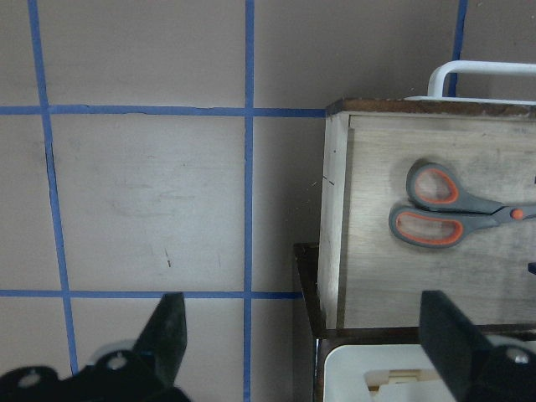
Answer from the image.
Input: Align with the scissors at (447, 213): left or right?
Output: Right
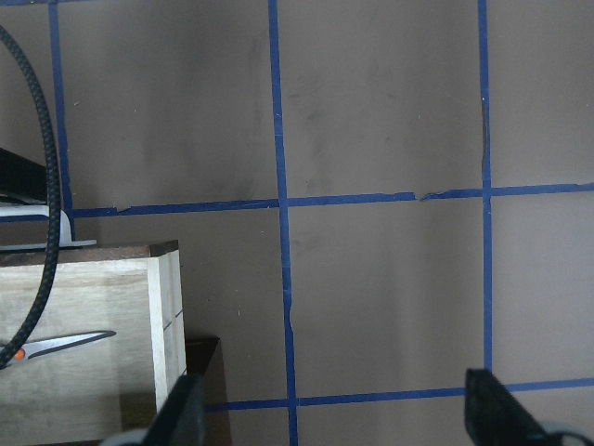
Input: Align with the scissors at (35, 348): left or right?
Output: Left
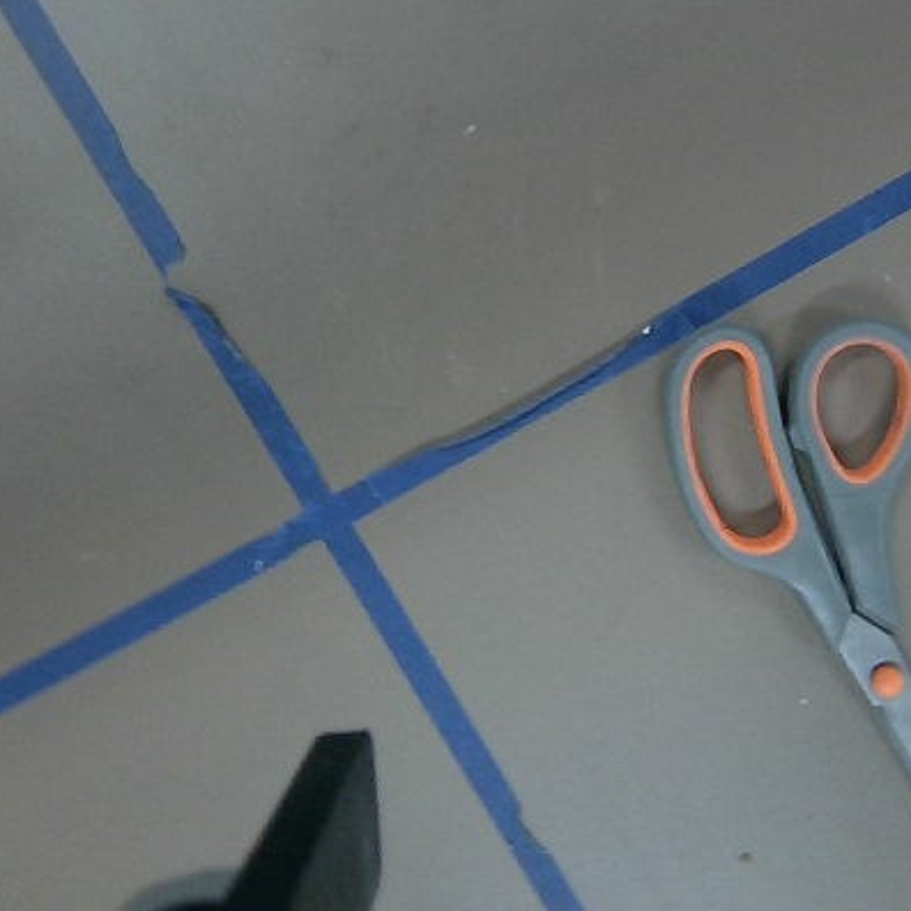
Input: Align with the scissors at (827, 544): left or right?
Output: Right
